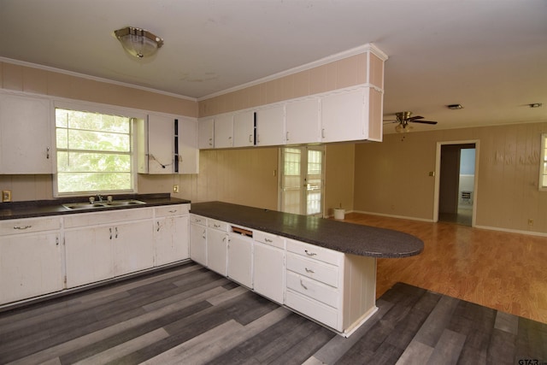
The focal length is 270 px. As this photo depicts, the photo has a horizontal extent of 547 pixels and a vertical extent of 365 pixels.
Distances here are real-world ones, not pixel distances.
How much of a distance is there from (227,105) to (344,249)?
101 inches

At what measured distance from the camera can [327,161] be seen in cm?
737

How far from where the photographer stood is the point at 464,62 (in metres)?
2.70

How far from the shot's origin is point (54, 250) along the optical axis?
279 centimetres

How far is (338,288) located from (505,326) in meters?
1.67

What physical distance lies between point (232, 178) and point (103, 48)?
272 centimetres

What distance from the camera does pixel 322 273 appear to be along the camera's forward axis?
2268 millimetres

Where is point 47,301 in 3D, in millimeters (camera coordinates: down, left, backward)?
(1209, 2301, -2773)

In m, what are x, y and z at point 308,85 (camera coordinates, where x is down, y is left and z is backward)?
(-0.99, -0.35, -2.79)

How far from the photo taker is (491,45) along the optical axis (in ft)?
7.60

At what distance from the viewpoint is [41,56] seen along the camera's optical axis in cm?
269

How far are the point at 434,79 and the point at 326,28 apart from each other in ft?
6.10

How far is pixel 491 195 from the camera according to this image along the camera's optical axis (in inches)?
251

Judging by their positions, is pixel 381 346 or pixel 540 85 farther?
pixel 540 85

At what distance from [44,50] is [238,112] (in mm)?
1996

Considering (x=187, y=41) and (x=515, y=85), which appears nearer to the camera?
(x=187, y=41)

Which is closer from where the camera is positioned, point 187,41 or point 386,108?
point 187,41

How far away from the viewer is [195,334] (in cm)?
226

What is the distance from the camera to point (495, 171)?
6.30 meters

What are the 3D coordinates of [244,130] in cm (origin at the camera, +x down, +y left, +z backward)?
(-66, 38, -347)

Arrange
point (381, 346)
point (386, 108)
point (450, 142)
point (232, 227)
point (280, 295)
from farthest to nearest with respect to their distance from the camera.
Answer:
1. point (450, 142)
2. point (386, 108)
3. point (232, 227)
4. point (280, 295)
5. point (381, 346)

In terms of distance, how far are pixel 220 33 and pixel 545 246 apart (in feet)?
21.8

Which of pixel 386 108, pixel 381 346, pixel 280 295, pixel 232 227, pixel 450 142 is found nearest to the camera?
pixel 381 346
